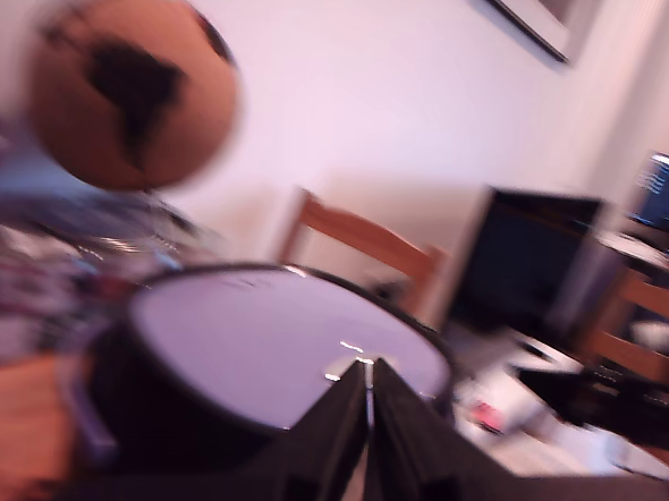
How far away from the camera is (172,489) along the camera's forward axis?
57 millimetres

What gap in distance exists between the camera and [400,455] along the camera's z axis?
8.7 centimetres

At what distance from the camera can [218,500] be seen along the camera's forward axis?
55 millimetres

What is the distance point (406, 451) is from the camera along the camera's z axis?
85 millimetres

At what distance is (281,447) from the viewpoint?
88 mm

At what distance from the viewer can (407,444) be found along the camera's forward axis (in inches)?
3.43

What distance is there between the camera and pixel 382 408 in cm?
10.4

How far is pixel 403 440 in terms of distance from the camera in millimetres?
89
